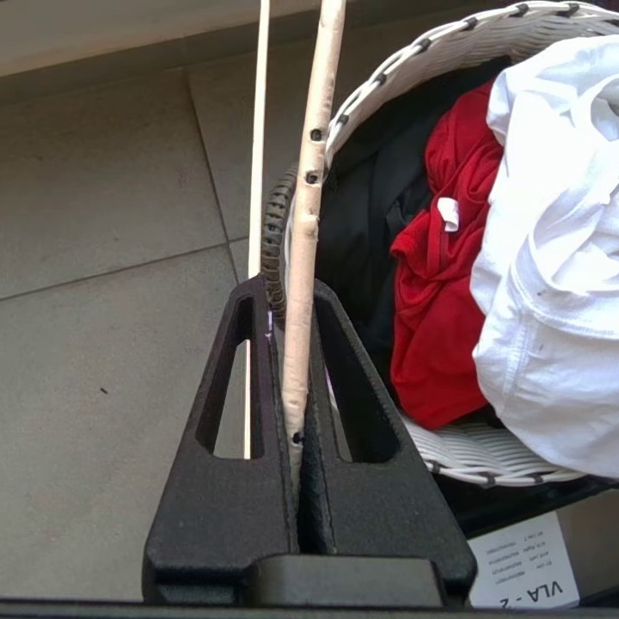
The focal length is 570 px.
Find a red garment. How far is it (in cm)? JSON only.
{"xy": [438, 315], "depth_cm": 41.9}
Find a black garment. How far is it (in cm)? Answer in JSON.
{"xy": [376, 192], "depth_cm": 43.6}
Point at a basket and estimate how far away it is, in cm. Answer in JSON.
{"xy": [472, 452], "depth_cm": 45.3}
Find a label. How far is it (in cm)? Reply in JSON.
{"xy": [525, 573], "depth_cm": 51.0}
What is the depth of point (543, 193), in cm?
34.1
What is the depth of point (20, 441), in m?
0.71
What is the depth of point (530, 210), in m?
0.34
